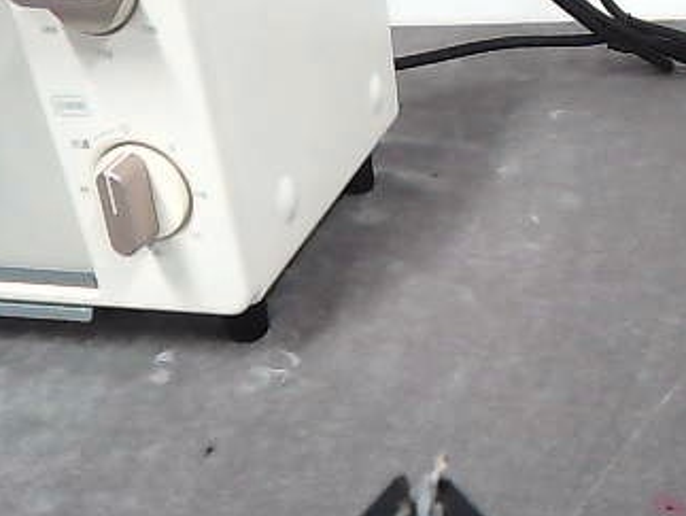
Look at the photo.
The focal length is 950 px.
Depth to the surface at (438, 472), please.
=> 31.3 centimeters
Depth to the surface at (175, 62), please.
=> 32.1 centimeters
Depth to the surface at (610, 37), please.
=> 61.3 centimeters
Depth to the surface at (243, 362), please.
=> 38.9 centimeters
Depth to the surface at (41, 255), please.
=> 38.8 centimeters
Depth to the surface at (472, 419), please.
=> 33.7 centimeters
